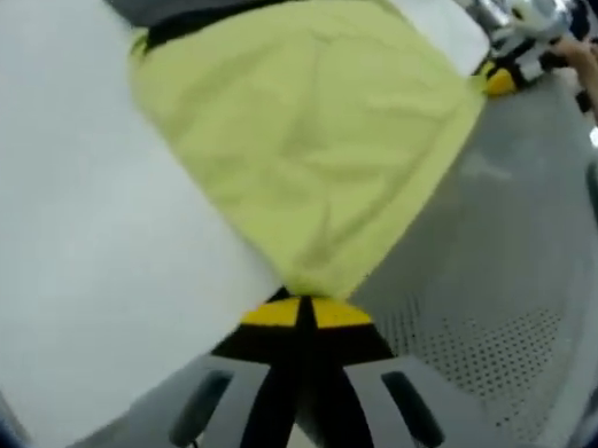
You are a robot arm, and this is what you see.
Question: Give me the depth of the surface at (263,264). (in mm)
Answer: 136

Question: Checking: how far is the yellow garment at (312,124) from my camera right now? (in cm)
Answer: 15.4

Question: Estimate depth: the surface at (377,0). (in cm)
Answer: 21.8

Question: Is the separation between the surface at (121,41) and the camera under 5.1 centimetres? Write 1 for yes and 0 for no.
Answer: 0

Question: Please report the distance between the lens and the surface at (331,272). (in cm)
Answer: 14.0

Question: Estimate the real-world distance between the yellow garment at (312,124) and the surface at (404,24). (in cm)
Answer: 25.6

